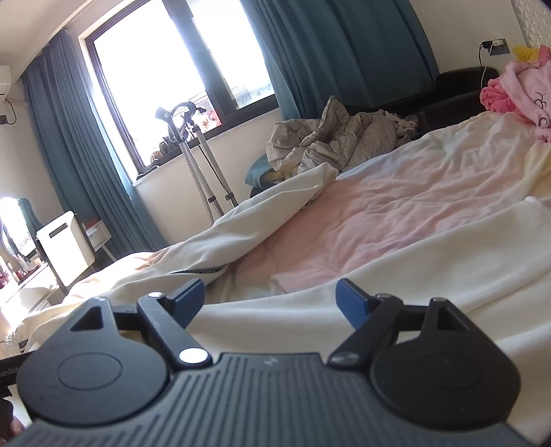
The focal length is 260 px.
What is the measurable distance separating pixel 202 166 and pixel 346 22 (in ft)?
4.466

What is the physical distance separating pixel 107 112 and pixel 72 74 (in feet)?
1.566

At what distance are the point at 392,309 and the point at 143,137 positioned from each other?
6.819 ft

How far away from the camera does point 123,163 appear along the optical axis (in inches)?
64.77

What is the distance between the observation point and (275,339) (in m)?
0.207

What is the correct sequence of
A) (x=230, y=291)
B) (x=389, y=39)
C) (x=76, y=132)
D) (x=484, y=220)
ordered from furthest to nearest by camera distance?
(x=76, y=132), (x=389, y=39), (x=230, y=291), (x=484, y=220)

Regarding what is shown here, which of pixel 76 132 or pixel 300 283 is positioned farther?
pixel 76 132

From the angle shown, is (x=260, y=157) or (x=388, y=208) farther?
(x=260, y=157)

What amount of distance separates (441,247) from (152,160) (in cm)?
202.2

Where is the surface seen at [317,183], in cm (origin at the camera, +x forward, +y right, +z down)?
(49.3, 9.2, -7.4)

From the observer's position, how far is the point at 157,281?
12.44 inches

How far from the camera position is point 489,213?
24.1 cm

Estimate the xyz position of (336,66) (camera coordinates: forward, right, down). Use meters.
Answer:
(1.365, 0.418, -0.976)

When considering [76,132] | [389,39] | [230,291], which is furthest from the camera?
[76,132]

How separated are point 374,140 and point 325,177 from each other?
0.692 metres

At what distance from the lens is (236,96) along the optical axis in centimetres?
164.9

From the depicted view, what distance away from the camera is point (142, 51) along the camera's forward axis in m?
1.490

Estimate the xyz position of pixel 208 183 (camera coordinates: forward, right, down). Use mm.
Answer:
(1592, -391, -243)

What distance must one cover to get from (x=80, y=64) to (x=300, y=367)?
2.276m

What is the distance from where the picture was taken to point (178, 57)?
153.5 cm

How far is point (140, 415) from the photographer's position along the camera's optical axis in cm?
3.5

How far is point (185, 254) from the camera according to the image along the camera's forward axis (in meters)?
0.388

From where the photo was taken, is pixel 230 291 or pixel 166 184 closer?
pixel 230 291
